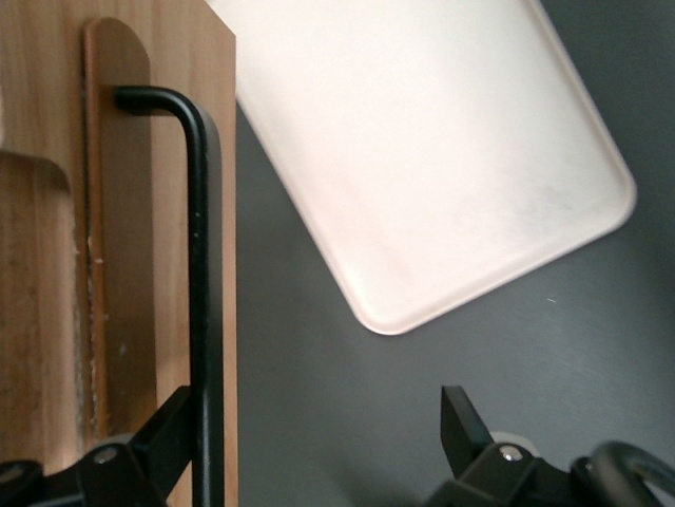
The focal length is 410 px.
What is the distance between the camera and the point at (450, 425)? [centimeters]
~12.3 centimeters
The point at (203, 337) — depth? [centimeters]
~13.0 centimeters
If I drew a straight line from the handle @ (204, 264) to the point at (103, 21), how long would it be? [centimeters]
~8.5 centimeters
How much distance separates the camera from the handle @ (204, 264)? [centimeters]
~13.0 centimeters
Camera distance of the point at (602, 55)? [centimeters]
~35.1 centimeters
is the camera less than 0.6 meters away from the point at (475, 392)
yes
